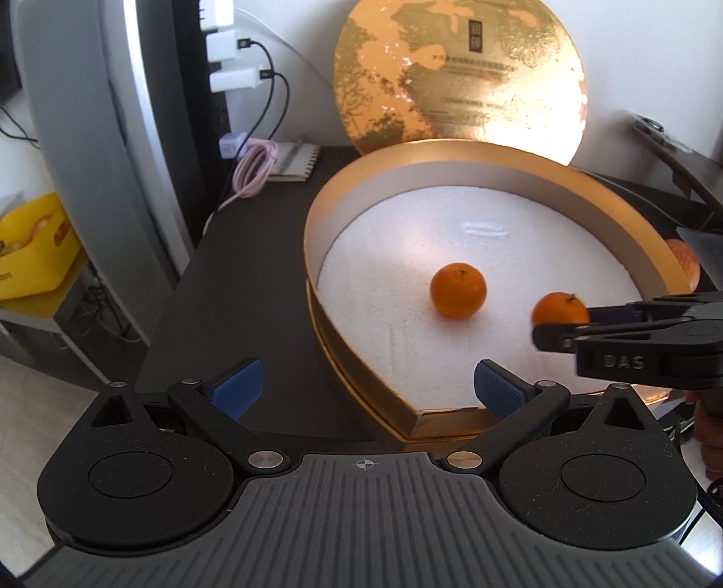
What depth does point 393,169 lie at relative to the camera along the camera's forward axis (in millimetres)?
370

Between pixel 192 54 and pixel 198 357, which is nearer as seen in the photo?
pixel 198 357

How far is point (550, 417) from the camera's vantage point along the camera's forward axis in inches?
2.97

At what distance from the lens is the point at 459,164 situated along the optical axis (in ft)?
1.279

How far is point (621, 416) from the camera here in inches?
2.91

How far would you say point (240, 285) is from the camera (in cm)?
31.9

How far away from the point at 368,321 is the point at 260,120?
0.398 metres

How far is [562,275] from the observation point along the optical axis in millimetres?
310

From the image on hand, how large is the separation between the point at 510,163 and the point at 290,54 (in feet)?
1.177

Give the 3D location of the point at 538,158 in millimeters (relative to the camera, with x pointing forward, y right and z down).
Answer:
(361, 211, -159)

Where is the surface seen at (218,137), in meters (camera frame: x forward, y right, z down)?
(0.418, -0.216, -0.213)

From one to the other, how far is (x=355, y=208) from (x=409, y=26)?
249 mm

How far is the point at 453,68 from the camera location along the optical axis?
35.2 centimetres

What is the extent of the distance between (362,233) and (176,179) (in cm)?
26.9

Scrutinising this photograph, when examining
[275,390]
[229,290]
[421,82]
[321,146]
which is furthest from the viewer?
[321,146]

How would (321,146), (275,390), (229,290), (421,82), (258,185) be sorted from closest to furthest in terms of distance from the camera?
(275,390) < (229,290) < (421,82) < (258,185) < (321,146)

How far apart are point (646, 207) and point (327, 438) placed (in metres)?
0.675

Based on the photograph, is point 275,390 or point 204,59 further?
point 204,59

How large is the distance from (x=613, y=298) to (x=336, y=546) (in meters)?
0.364

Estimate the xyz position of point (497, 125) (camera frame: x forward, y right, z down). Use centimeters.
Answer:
(38.6, 16.9, -21.1)

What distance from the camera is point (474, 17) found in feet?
1.038

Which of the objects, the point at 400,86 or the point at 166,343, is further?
the point at 400,86

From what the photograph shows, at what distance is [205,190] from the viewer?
1.537ft
